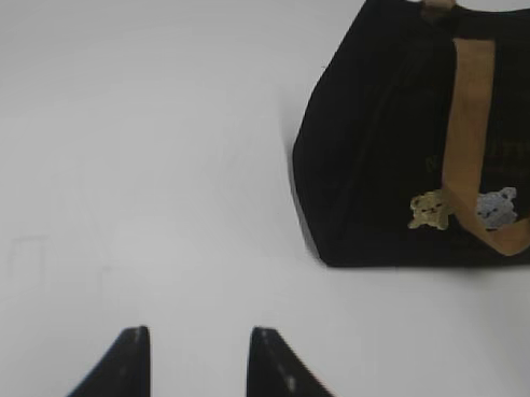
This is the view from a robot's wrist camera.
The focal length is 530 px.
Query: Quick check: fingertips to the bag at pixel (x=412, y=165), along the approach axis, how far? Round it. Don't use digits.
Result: Twenty-seven centimetres.
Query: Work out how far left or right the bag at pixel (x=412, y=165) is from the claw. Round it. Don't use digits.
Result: Fifteen centimetres right.
